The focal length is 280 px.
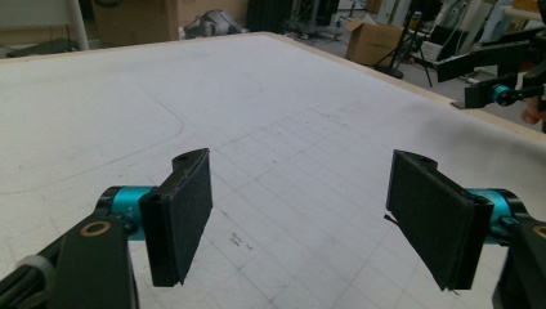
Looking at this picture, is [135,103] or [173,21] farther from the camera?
[173,21]

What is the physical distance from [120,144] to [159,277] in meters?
0.180

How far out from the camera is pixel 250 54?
1.487ft

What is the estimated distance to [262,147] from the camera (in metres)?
0.249

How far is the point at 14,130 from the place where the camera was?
0.713ft

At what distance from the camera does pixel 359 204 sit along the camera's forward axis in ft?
0.685

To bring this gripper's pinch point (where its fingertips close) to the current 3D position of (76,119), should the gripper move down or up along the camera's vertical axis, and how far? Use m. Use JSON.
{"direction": "up", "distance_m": 0.038}

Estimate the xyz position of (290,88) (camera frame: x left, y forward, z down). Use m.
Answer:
(-0.022, 0.366, -0.087)

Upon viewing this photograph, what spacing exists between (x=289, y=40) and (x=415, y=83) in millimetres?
2246

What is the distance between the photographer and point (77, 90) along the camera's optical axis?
281mm

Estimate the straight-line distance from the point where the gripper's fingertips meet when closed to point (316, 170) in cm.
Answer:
12.3

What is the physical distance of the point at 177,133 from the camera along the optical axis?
24.6 cm

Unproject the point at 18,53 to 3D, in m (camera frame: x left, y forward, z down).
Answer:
(1.563, 1.706, -0.621)

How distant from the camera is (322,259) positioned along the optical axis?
0.165 m

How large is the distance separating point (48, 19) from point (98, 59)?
1.659 meters

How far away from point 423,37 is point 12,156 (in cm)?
342.8

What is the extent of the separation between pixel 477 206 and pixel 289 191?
0.485 ft

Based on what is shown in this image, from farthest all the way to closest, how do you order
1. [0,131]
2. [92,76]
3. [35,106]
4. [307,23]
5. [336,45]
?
[307,23] → [336,45] → [92,76] → [35,106] → [0,131]

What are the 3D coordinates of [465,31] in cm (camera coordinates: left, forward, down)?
(-195.7, 282.2, -125.3)

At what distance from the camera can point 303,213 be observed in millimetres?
193

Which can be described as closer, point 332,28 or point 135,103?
point 135,103

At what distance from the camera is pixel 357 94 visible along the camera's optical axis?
1.262ft

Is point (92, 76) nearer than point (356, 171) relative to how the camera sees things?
No

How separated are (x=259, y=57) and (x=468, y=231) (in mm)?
428

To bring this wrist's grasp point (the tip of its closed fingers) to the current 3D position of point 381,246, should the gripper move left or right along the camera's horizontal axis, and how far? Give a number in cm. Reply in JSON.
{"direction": "right", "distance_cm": 6.0}

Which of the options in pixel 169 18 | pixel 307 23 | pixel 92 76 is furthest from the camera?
pixel 307 23

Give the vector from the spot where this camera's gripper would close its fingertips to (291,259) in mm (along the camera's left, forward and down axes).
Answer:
(-1, 49, 53)
